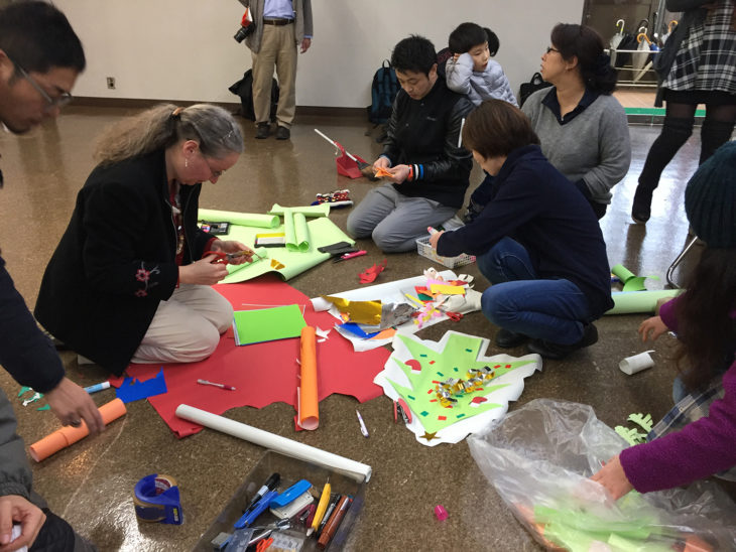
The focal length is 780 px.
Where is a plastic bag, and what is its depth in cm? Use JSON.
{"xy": [583, 506], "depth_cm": 191.6}
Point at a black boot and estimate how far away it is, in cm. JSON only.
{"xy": [658, 163], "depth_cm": 368.0}
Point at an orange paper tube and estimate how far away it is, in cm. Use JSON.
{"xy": [309, 381], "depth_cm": 244.6}
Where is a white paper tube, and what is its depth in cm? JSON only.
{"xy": [275, 442], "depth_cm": 217.4}
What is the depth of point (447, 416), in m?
2.35
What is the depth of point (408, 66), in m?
3.26
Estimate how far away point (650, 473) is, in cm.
178.0
